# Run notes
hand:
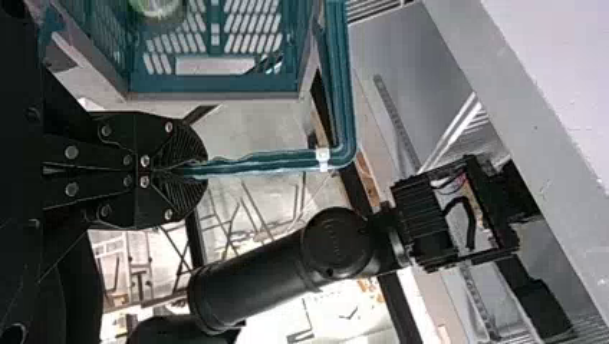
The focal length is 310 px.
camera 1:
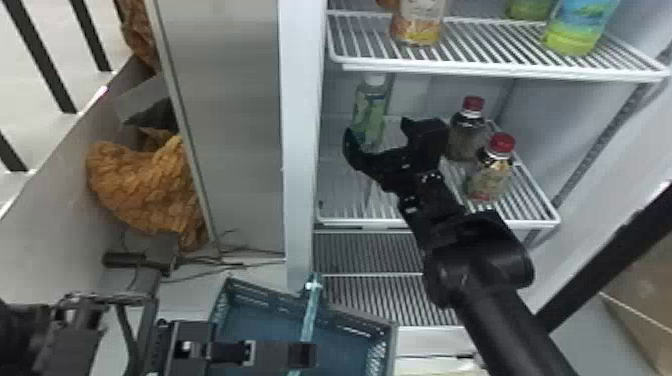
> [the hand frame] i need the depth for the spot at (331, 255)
0.310 m
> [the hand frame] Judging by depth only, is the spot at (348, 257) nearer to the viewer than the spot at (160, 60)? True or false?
true
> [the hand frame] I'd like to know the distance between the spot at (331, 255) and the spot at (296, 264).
0.039 m
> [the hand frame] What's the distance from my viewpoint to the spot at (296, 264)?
0.323 m
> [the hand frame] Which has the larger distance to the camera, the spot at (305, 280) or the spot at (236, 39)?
the spot at (236, 39)
